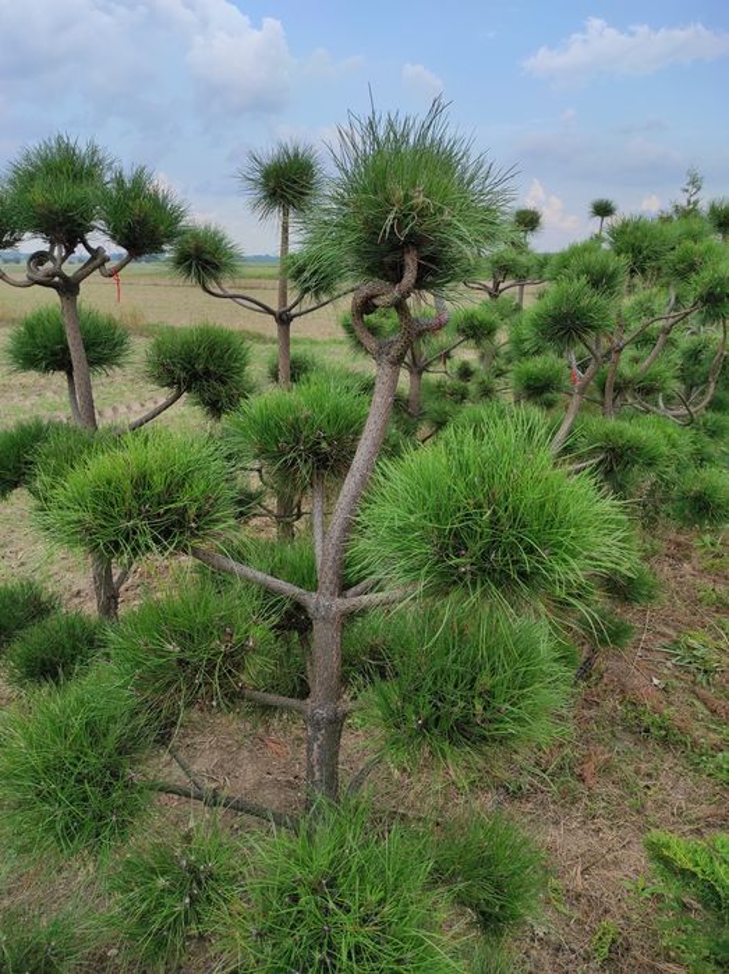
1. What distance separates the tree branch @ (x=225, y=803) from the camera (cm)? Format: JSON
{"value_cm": 211}
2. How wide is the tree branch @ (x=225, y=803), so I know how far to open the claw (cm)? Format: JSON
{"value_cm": 3}
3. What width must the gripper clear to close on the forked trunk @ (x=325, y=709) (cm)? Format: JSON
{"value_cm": 7}
